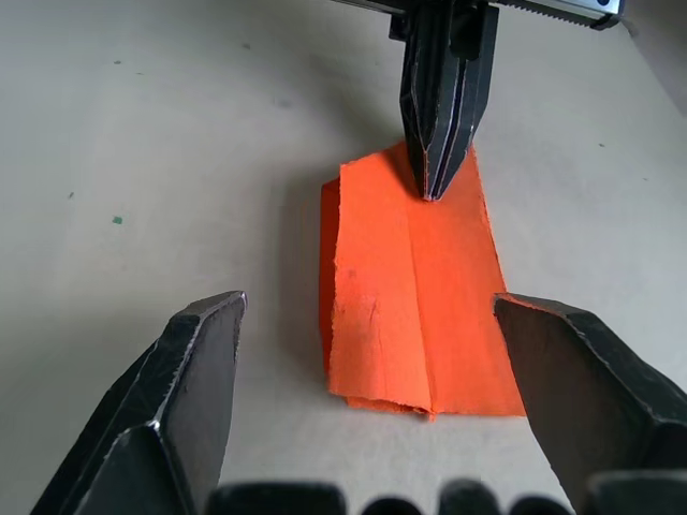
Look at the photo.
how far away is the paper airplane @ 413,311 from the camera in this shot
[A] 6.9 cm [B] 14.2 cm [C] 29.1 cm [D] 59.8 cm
B
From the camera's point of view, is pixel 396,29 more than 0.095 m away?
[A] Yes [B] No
A
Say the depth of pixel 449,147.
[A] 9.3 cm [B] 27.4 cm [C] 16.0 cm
C
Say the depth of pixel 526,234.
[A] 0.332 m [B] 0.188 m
B
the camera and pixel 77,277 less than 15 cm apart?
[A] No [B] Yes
B
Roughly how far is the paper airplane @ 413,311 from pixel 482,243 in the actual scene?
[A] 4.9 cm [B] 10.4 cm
A
